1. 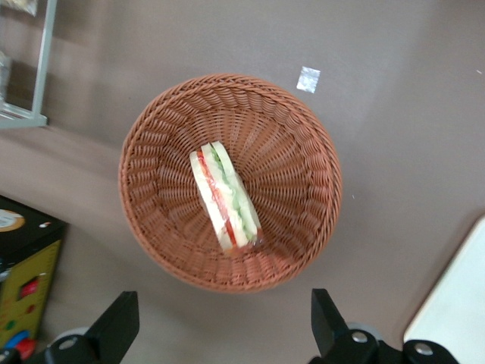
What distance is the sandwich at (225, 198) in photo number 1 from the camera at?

approx. 13.8 inches

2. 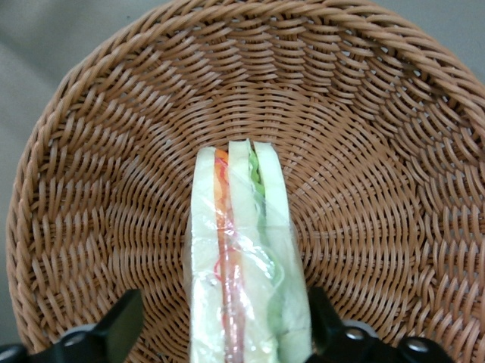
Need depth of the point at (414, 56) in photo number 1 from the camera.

approx. 14.9 inches

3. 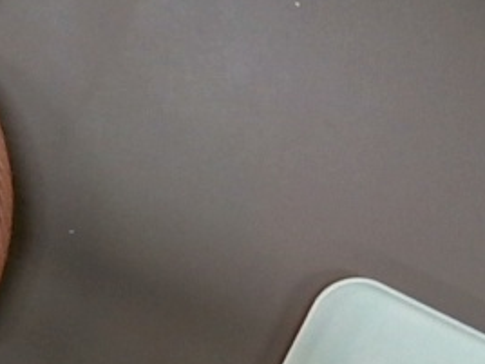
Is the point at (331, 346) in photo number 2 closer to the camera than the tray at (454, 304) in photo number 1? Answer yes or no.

yes

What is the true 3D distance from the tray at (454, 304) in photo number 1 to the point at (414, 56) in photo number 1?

approx. 14.6 inches

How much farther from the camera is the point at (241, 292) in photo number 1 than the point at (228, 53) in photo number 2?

9.3 inches

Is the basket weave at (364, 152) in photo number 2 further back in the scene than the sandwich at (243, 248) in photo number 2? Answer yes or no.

yes

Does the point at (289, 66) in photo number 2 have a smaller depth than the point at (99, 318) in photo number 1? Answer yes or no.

no

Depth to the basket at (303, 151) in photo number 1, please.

approx. 16.0 inches

